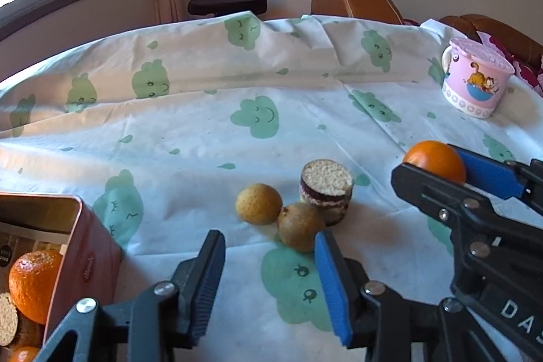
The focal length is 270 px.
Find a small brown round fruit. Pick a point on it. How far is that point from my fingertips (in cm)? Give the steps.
Where the fingertips would meet: pixel (268, 239), depth ≈ 13.1 cm
Small brown round fruit: pixel (299, 221), depth ≈ 14.1 cm
Ahead = object depth − fingertip depth = 14.1 − 13.1 = 1.0 cm
Right of the fingertips ≈ 1.7 cm
Down from the fingertips ≈ -0.7 cm
Straight-line distance = √(ahead² + right² + down²) = √(1.0² + 1.7² + (-0.7)²) = 2.1 cm
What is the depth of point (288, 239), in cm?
14.1
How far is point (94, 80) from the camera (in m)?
0.25
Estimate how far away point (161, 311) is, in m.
0.07
